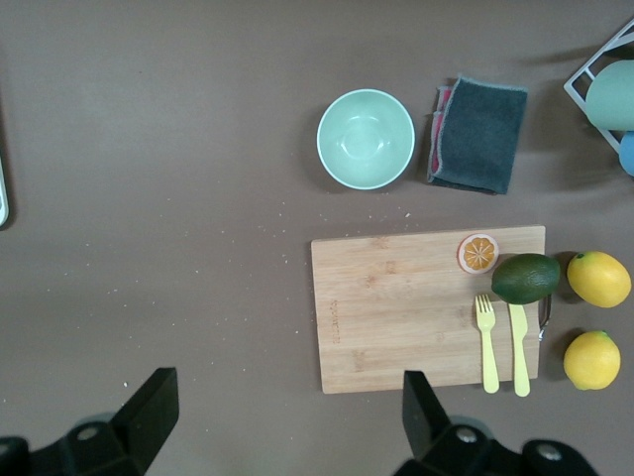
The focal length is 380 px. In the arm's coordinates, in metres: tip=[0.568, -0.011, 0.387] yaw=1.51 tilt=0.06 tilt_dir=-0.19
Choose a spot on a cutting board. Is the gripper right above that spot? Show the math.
Cutting board: pixel (394, 295)
Where the gripper would land: (311, 233)
Error right in the picture: about 0.120 m
Error up in the picture: about -0.088 m
Picture right, in the arm's axes = (cos(yaw), sin(yaw)) = (cos(1.51), sin(1.51)) = (0.061, 0.998)
Picture up, in the arm's axes = (-sin(yaw), cos(yaw)) = (-0.998, 0.061)
Move = error right * picture right + error up * picture up = 0.120 * (0.061, 0.998) + (-0.088) * (-0.998, 0.061) = (0.095, 0.114) m
Target = tip + move = (0.568, -0.011) + (0.095, 0.114) = (0.663, 0.103) m
Distance to move = sqrt(0.095^2 + 0.114^2) = 0.148 m
Lined up (within 0.02 m)? 0.148 >= 0.02, so no
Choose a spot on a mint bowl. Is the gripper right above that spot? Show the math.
Mint bowl: pixel (367, 141)
Where the gripper would land: (311, 233)
Error right in the picture: about 0.076 m
Error up in the picture: about 0.127 m
Picture right, in the arm's axes = (cos(yaw), sin(yaw)) = (cos(1.51), sin(1.51)) = (0.061, 0.998)
Picture up, in the arm's axes = (-sin(yaw), cos(yaw)) = (-0.998, 0.061)
Move = error right * picture right + error up * picture up = 0.076 * (0.061, 0.998) + 0.127 * (-0.998, 0.061) = (-0.122, 0.084) m
Target = tip + move = (0.568, -0.011) + (-0.122, 0.084) = (0.446, 0.073) m
Distance to move = sqrt((-0.122)^2 + 0.084^2) = 0.148 m
Lined up (within 0.02 m)? 0.148 >= 0.02, so no
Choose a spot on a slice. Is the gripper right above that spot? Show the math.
Slice: pixel (478, 252)
Where the gripper would land: (311, 233)
Error right in the picture: about 0.235 m
Error up in the picture: about -0.026 m
Picture right, in the arm's axes = (cos(yaw), sin(yaw)) = (cos(1.51), sin(1.51)) = (0.061, 0.998)
Picture up, in the arm's axes = (-sin(yaw), cos(yaw)) = (-0.998, 0.061)
Move = error right * picture right + error up * picture up = 0.235 * (0.061, 0.998) + (-0.026) * (-0.998, 0.061) = (0.040, 0.233) m
Target = tip + move = (0.568, -0.011) + (0.040, 0.233) = (0.608, 0.222) m
Distance to move = sqrt(0.040^2 + 0.233^2) = 0.236 m
Lined up (within 0.02 m)? 0.236 >= 0.02, so no
